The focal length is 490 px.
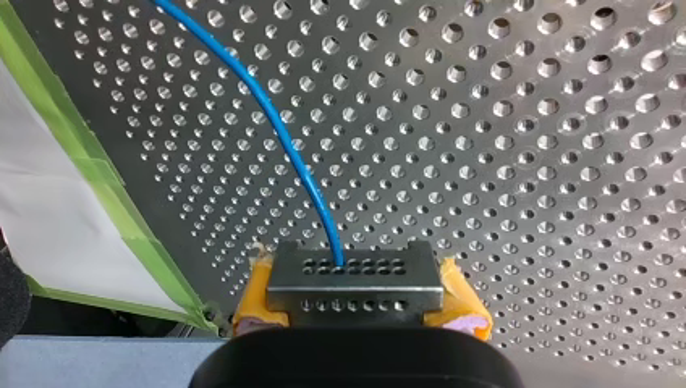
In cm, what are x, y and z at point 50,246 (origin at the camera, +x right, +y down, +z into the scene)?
(-32.5, 4.3, 54.1)

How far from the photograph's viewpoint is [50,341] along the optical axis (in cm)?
59.8

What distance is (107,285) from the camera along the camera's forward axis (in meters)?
0.547

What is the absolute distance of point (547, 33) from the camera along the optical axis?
0.206 m

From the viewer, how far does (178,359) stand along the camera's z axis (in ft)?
1.863

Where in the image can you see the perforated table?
(525, 162)

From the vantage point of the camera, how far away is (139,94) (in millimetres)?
315

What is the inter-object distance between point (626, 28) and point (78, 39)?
294 millimetres

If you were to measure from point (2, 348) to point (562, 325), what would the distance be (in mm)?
648

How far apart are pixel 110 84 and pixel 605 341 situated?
0.369 m

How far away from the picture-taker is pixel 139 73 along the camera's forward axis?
0.984 ft

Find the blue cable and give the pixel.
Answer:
(275,122)

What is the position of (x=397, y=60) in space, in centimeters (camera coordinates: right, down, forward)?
(2.6, -7.2, 23.9)

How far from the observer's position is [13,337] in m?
0.606

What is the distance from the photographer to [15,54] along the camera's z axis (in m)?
0.324

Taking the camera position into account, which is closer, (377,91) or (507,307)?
(377,91)

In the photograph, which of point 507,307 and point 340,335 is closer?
point 340,335

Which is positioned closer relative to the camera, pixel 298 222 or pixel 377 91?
pixel 377 91

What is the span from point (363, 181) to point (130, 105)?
0.535 feet
